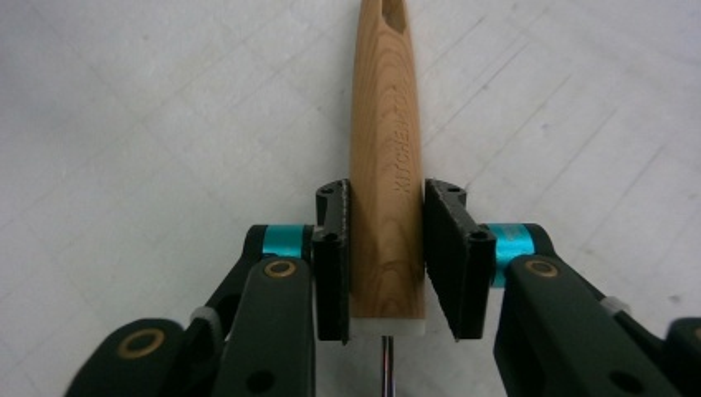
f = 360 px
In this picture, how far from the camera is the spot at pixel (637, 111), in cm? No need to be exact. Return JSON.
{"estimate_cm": 13}
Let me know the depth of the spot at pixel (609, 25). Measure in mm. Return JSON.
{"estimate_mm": 138}
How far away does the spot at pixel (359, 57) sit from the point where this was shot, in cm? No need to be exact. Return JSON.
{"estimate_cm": 11}
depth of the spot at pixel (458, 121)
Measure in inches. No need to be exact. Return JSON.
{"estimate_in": 5}
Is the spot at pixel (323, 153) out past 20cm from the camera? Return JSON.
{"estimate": false}
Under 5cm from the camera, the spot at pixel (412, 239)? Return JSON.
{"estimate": false}
